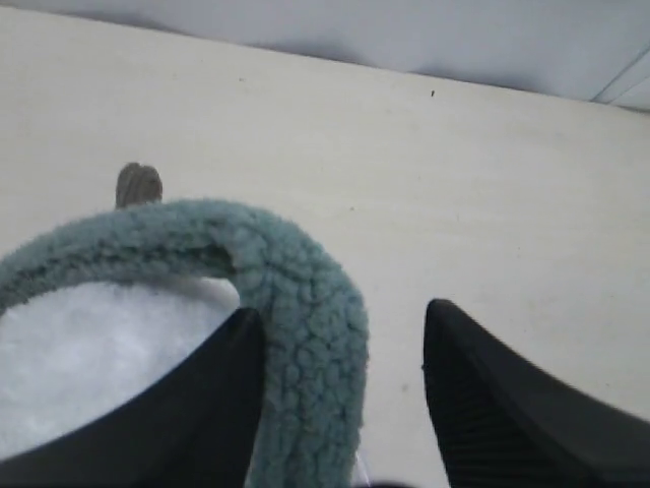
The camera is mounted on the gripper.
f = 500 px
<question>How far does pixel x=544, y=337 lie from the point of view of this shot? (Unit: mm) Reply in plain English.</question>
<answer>Pixel x=544, y=337 sits 401 millimetres from the camera.</answer>
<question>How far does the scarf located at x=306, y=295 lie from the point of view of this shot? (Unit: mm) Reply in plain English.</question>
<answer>The scarf located at x=306, y=295 sits 123 millimetres from the camera.</answer>
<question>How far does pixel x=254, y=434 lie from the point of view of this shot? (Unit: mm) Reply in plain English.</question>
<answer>Pixel x=254, y=434 sits 108 millimetres from the camera.</answer>
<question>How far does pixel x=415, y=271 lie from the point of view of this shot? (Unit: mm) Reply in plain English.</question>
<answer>Pixel x=415, y=271 sits 402 millimetres from the camera.</answer>
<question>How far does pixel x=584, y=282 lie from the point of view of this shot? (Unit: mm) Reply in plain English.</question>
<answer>Pixel x=584, y=282 sits 438 millimetres from the camera.</answer>
